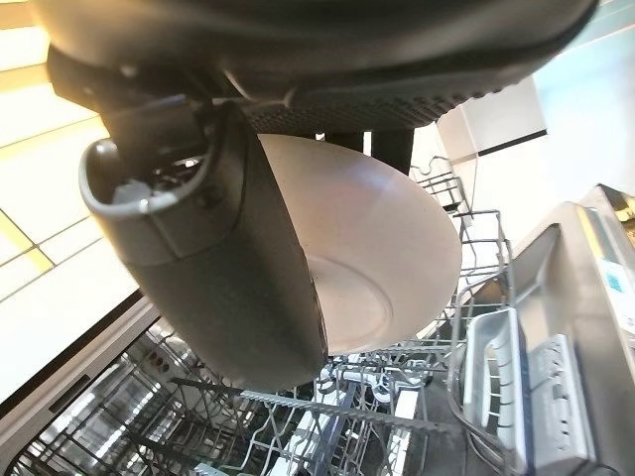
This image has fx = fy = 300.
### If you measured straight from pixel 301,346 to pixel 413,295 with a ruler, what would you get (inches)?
2.2 inches

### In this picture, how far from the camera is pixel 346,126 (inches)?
3.3 inches

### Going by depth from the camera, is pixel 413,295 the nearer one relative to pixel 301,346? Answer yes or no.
No

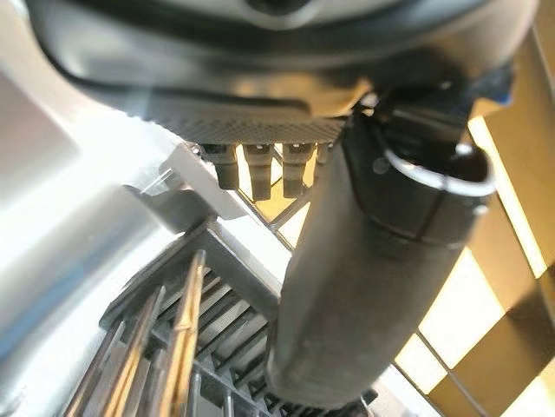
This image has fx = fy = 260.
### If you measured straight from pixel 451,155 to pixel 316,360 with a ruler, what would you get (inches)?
2.4 inches

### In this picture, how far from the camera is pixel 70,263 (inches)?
6.7 inches

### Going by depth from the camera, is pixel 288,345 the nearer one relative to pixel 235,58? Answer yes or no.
No

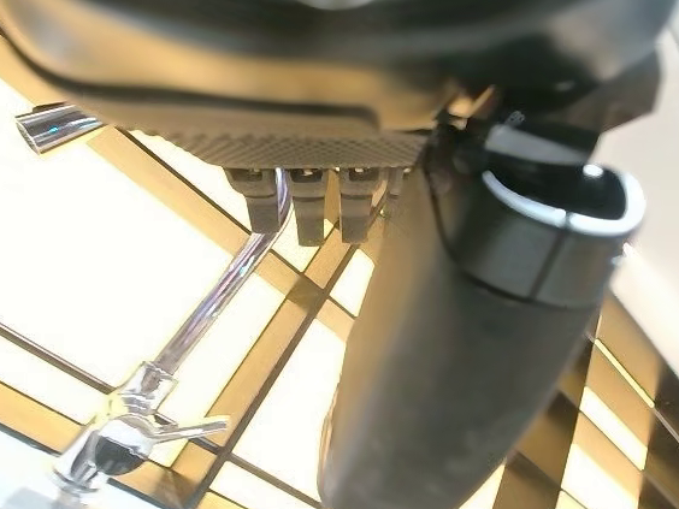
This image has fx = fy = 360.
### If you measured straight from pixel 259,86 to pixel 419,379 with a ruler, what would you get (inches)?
2.0 inches

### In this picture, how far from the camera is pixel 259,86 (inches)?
2.0 inches

